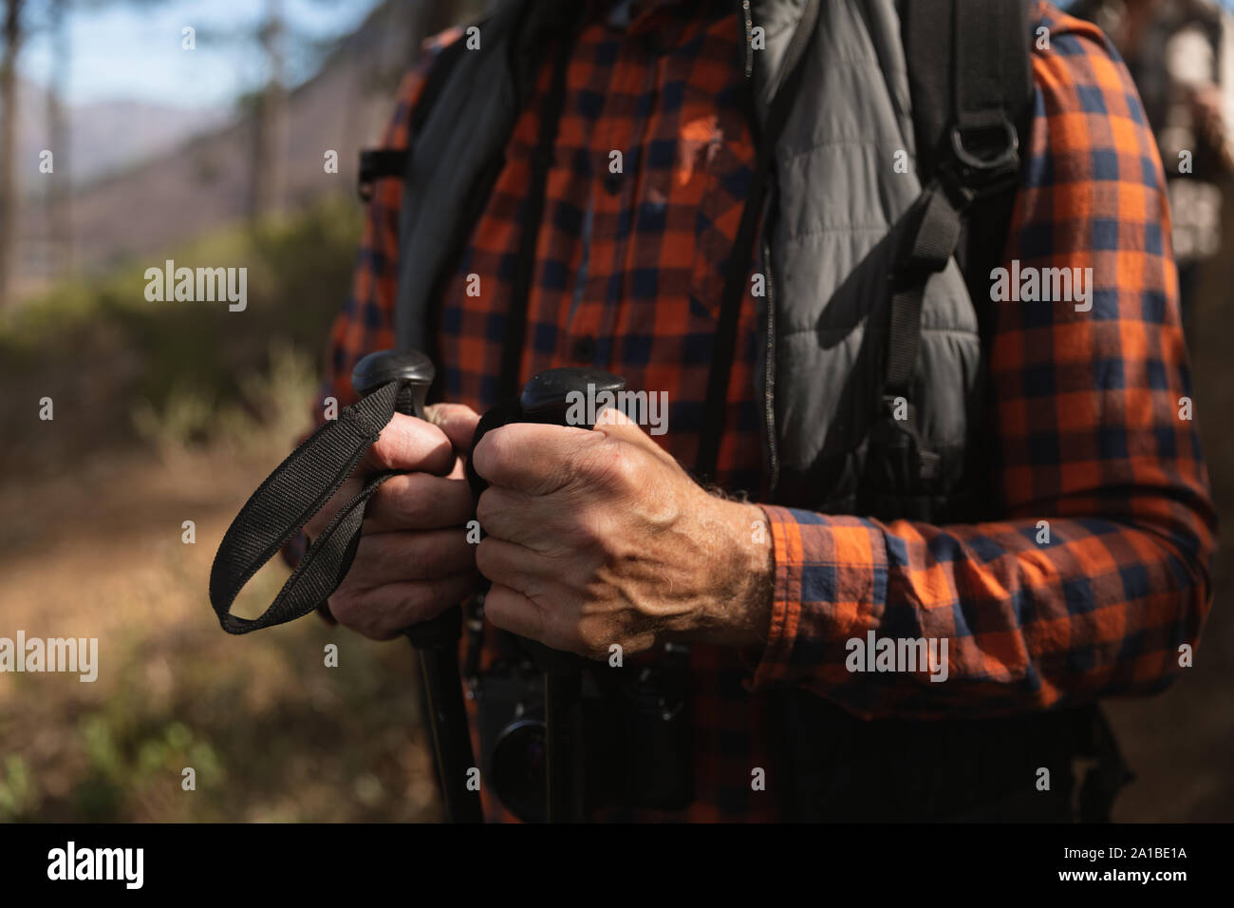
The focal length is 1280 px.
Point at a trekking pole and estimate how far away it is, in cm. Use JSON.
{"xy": [437, 628], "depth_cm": 59.0}
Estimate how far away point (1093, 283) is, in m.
0.598
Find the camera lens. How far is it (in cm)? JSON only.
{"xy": [521, 768], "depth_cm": 64.1}
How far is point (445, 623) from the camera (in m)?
0.592
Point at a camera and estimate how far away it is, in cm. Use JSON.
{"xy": [611, 734], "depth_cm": 64.3}
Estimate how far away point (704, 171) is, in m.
0.662
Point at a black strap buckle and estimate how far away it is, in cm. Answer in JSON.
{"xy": [985, 153], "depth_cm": 60.2}
